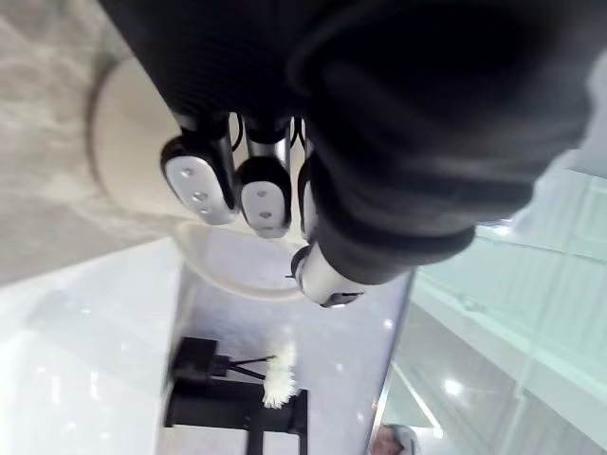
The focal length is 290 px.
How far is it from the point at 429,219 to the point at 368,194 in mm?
16

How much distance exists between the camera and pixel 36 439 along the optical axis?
0.23 meters

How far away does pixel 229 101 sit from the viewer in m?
0.07

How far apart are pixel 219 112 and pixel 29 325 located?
0.799ft

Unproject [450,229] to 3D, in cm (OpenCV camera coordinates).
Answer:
(3.3, -0.2, 6.8)

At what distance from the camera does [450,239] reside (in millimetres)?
70

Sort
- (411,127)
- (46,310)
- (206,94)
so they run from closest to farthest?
(411,127)
(206,94)
(46,310)

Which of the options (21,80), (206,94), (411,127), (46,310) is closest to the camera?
(411,127)

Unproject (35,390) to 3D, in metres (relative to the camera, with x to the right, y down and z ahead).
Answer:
(-0.214, 0.119, 0.219)

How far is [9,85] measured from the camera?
15.1 cm

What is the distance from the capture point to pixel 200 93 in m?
0.07

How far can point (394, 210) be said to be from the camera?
2.56 inches

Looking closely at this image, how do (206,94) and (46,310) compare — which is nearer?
(206,94)

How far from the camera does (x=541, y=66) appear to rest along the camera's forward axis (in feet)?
0.14

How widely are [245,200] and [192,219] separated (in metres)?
0.14

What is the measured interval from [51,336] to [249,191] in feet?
0.76

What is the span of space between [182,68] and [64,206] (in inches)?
7.70

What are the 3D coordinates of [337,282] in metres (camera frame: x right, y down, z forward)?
(0.008, 0.015, 0.095)

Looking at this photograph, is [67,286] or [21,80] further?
[67,286]

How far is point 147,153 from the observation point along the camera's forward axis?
0.19 m

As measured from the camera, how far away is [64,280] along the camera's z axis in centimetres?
21.9

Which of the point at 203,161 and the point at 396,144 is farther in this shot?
the point at 203,161

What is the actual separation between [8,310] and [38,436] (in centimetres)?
11.6
